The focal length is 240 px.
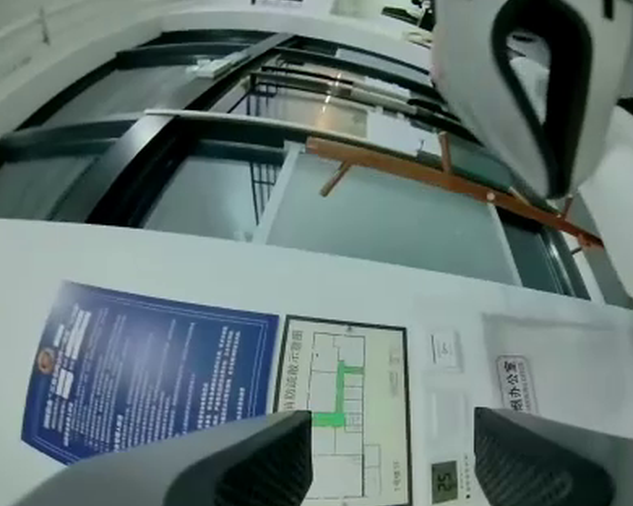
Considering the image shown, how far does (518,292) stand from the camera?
0.479 metres

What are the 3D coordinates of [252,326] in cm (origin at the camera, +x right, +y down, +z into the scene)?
(-10.5, 11.4, 39.2)

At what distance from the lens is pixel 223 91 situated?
1.578 metres

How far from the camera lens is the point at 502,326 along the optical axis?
1.374 feet

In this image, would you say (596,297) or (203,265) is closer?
(203,265)

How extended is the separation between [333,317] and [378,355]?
0.102 meters

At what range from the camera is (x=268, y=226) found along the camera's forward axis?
1.002 meters

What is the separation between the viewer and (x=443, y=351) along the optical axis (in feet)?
1.237

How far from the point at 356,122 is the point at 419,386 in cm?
164.2

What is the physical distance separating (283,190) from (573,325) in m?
1.209

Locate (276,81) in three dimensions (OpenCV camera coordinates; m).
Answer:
(-0.357, -1.274, 1.765)

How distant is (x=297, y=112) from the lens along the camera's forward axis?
158.1cm

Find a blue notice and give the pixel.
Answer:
[143, 368]

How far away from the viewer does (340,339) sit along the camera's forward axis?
0.388 m

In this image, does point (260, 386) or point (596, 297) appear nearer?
point (260, 386)

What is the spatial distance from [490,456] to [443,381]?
1.197 ft

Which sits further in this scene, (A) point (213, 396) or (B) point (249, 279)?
(B) point (249, 279)

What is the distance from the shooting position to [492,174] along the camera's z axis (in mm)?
1386
